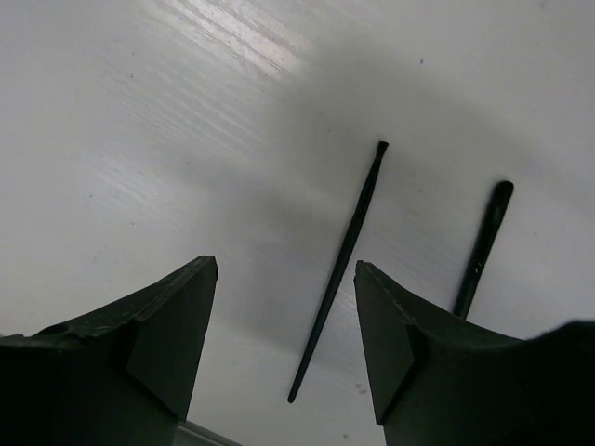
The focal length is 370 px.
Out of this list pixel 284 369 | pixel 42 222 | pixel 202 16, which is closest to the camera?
pixel 202 16

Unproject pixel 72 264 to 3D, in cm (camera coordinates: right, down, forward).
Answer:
(-12.3, 2.1, 19.8)

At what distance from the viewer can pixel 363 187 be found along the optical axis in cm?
17.7

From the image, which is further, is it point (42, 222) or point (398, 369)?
point (42, 222)

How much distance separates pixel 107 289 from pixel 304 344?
0.115 meters

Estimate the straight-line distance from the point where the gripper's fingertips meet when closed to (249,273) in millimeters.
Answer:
51

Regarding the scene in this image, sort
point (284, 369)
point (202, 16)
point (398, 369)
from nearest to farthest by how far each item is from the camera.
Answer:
1. point (398, 369)
2. point (202, 16)
3. point (284, 369)

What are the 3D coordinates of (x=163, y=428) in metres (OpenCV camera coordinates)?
(-0.035, 0.053, 0.095)

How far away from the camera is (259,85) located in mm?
163

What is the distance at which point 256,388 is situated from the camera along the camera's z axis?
22.4 centimetres

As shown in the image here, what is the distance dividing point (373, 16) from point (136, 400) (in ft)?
0.527

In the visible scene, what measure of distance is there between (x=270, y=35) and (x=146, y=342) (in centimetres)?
13.2

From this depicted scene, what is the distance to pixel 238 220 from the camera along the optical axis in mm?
185

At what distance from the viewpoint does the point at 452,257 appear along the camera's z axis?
7.43 inches

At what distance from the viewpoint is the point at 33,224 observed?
19.0 cm

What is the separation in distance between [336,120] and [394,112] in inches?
1.05

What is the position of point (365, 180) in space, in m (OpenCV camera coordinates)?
(0.033, -0.022, 0.176)

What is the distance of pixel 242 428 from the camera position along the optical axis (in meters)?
0.237

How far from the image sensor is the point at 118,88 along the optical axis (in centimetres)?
16.5

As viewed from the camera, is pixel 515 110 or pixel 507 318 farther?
pixel 507 318

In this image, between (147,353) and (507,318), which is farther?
(507,318)

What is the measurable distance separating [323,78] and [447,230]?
0.096 meters

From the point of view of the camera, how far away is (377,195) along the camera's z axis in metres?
0.178

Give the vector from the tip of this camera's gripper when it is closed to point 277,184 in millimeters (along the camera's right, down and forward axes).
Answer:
(-4, -37, 29)

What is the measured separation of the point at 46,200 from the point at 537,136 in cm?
24.1

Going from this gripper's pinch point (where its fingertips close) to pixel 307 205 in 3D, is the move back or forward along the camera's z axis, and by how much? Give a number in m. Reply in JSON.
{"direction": "forward", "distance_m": 0.032}

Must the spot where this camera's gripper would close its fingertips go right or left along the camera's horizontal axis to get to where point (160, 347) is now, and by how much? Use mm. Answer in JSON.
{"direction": "left", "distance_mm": 29}
